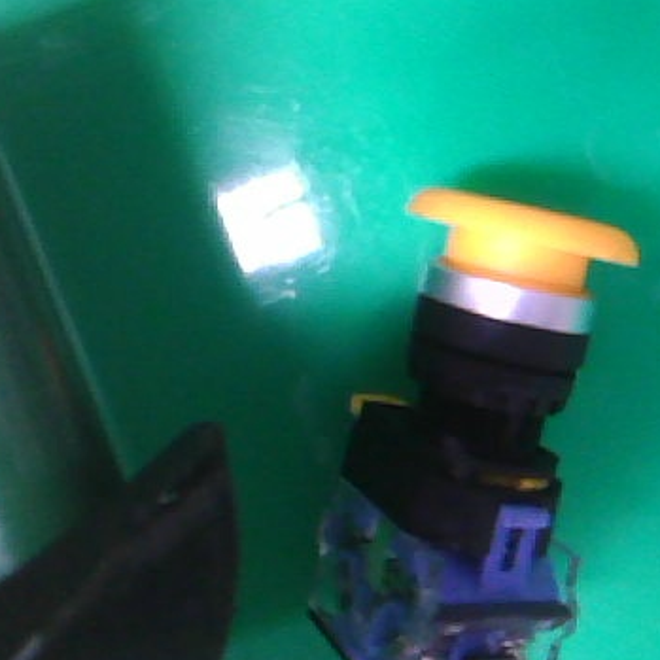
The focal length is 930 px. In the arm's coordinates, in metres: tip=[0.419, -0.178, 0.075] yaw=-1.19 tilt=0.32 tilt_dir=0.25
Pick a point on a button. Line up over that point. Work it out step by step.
Button: pixel (505, 314)
Spot straight below the gripper: (471, 455)
Gap right in the image ≈ 0.005 m
Gap up in the image ≈ 0.020 m
Image right, in the arm's axes = (cos(yaw), sin(yaw)) = (cos(-1.19), sin(-1.19)) = (0.372, -0.928)
Image up, in the arm's axes = (-sin(yaw), cos(yaw)) = (0.928, 0.372)
Move = gap right * image right + gap up * image up = 0.005 * (0.372, -0.928) + 0.020 * (0.928, 0.372) = (0.020, 0.003) m
Target = tip + move = (0.419, -0.178) + (0.020, 0.003) = (0.439, -0.175) m
Length of the move = sqrt(0.020^2 + 0.003^2) = 0.02022 m
Lined up before moving (within 0.02 m)? 0.02022 >= 0.02, so no
